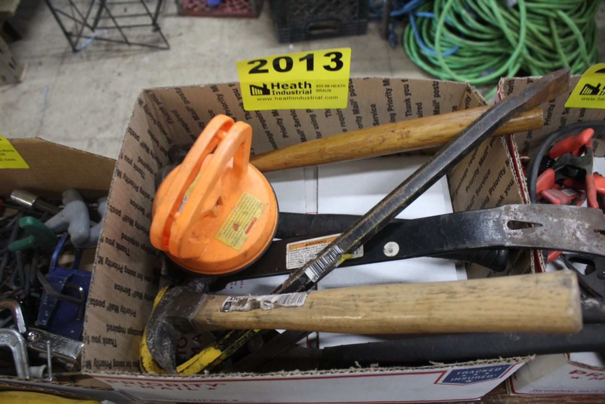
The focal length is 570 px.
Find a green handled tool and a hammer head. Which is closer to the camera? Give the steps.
Green handled tool: pixel (34, 235), depth ≈ 56.8 cm
Hammer head: pixel (174, 321), depth ≈ 46.8 cm
Comparison: 46.8 < 56.8
Answer: hammer head
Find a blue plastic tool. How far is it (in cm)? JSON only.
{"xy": [68, 286], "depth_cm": 56.4}
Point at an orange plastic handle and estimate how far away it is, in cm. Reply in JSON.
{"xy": [209, 188], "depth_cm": 42.8}
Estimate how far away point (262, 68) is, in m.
0.510
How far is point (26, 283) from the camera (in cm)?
56.5
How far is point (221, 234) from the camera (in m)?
0.487
